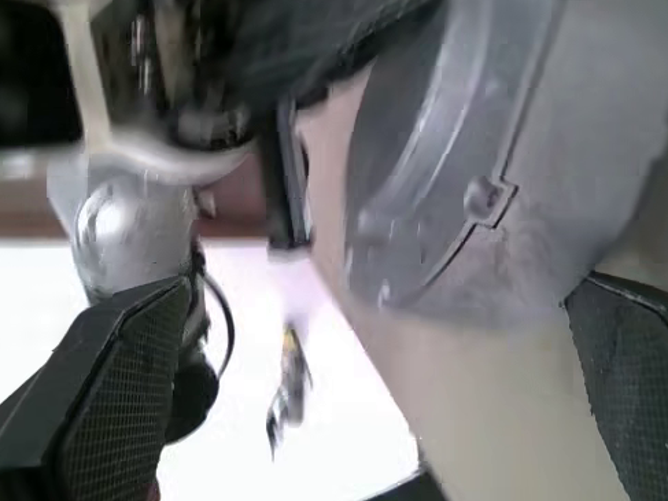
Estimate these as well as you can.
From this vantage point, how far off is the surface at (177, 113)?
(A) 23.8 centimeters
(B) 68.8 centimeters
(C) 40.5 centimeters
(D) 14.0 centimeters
D
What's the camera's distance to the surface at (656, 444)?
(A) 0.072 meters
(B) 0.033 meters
A
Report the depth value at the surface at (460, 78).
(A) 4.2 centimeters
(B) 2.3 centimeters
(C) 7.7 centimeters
C
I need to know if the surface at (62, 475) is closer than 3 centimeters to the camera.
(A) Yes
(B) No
B
